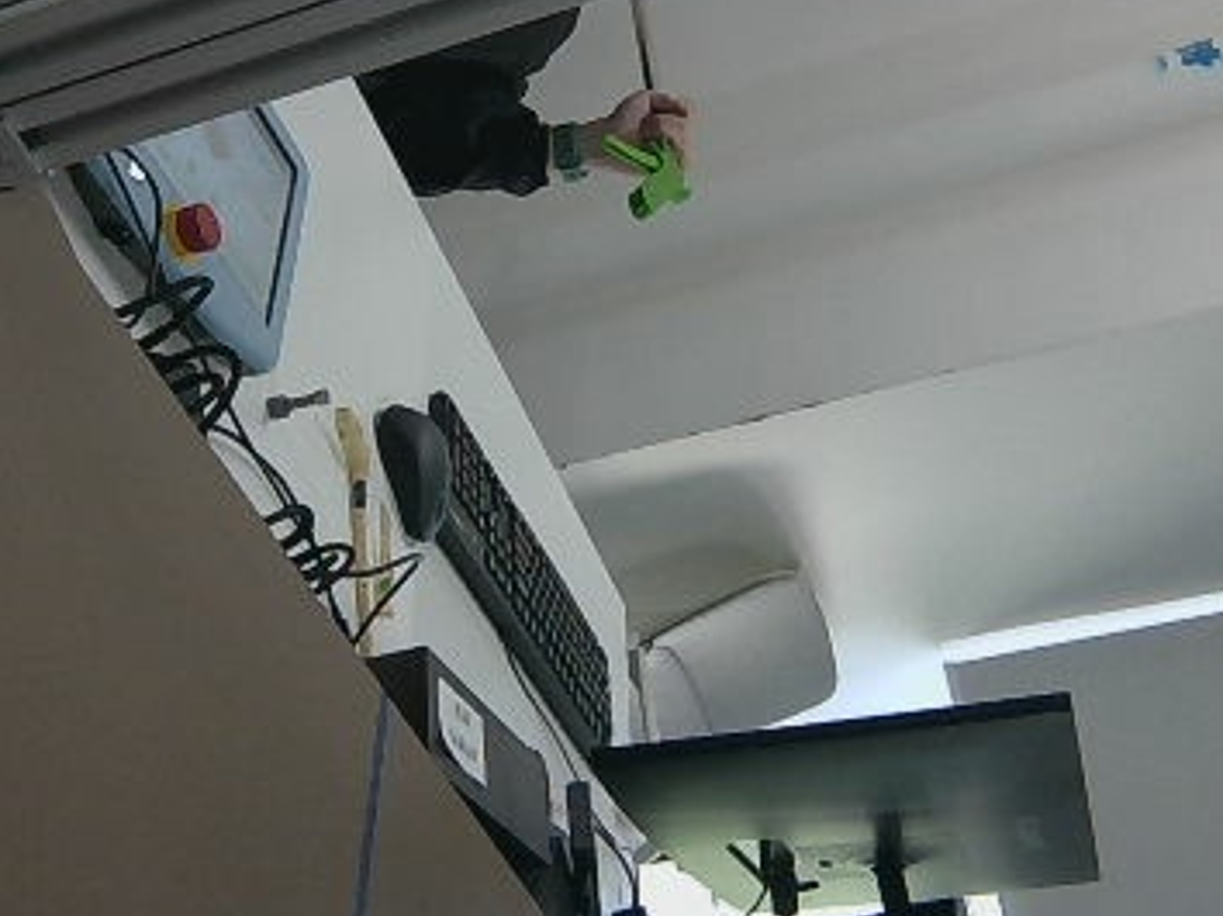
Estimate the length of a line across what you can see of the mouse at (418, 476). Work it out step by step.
Physical size ≈ 10.7 cm
Endpoints: (401, 406), (434, 537)
Size in pixels = √((434 − 401)² + (537 − 406)²) = 135 px
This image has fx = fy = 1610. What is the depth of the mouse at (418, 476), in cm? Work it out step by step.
Depth = focal length × physical size ÷ size in pixels = 1610 × 10.7 ÷ 135 = 127.6 cm
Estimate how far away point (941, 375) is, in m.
2.403
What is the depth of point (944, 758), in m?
1.060
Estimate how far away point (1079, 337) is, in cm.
235.8
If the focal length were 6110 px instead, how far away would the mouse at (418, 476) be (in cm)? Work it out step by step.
Depth = focal length × physical size ÷ size in pixels = 6110 × 10.7 ÷ 135 = 484.3 cm
